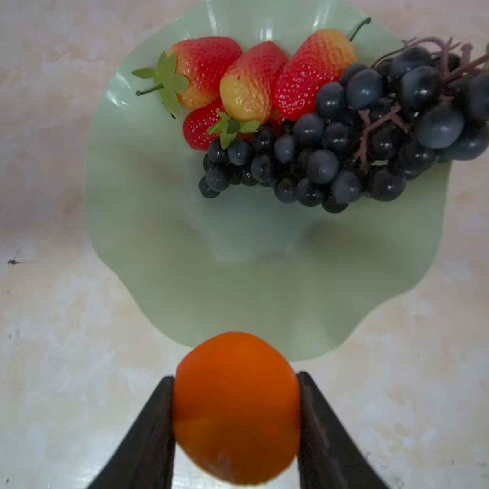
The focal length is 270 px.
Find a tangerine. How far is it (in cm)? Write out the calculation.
Position in the image: (236, 391)
Edges: (172, 408), (300, 408)
Apparent span = 300 − 172 = 128 px
Real span ≈ 3.7 cm
Distance from the camera = focal length × real span ÷ apparent span = 270 × 3.7 ÷ 128 = 7.8 cm
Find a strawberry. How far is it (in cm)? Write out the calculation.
Position in the image: (316, 67)
Edges: (301, 46), (339, 77)
Apparent span = √((339 − 301)² + (77 − 46)²) = 49 px
Real span ≈ 3.1 cm
Distance from the camera = focal length × real span ÷ apparent span = 270 × 3.1 ÷ 49 = 17.1 cm
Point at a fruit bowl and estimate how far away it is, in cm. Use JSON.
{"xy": [239, 262], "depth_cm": 21.2}
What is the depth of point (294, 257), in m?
0.207
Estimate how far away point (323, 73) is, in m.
0.168
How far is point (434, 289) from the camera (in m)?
0.199
